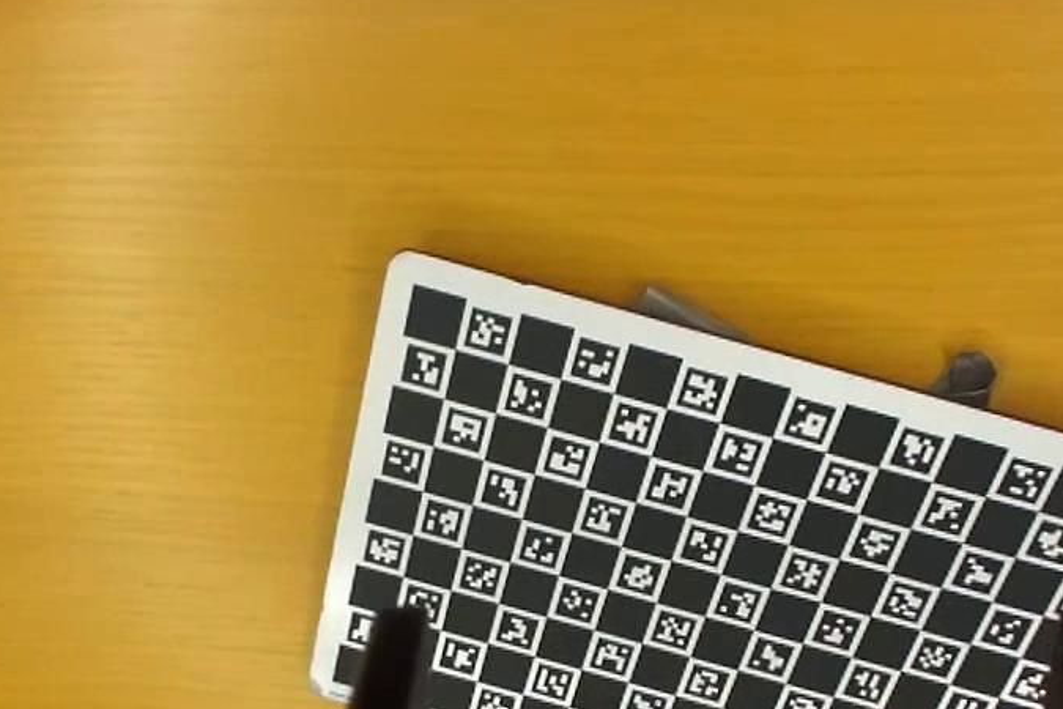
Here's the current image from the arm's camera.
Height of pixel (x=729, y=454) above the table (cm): 1.6
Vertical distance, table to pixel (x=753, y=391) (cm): 1.8
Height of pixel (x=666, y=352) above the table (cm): 1.9
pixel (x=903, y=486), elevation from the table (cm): 1.6
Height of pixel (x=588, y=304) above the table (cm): 2.1
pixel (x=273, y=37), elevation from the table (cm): 0.0
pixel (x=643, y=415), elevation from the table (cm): 1.7
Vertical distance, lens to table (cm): 42.4
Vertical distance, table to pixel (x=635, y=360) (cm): 1.8
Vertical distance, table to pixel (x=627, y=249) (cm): 0.0
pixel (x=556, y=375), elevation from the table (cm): 1.7
